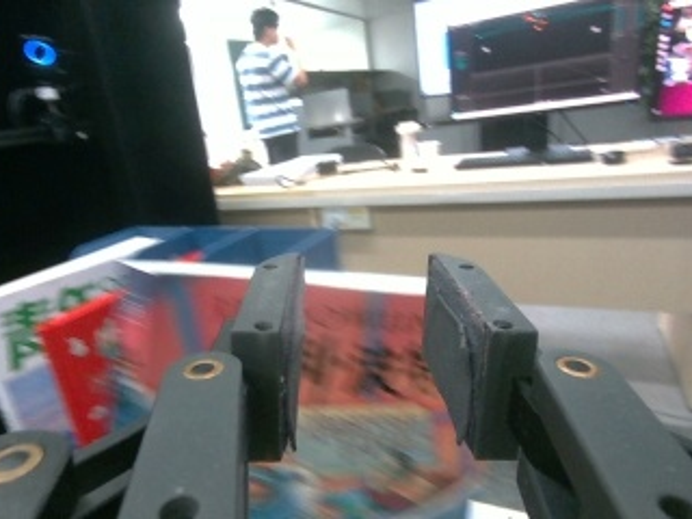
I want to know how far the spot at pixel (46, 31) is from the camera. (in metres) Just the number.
1.23
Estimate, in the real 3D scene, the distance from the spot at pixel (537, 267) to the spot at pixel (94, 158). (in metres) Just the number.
1.40
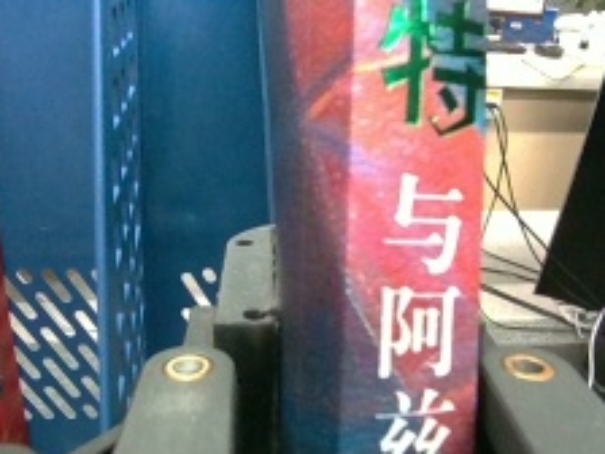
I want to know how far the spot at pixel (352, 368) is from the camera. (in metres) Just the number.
0.07
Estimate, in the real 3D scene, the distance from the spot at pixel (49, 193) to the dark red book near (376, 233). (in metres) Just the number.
0.21
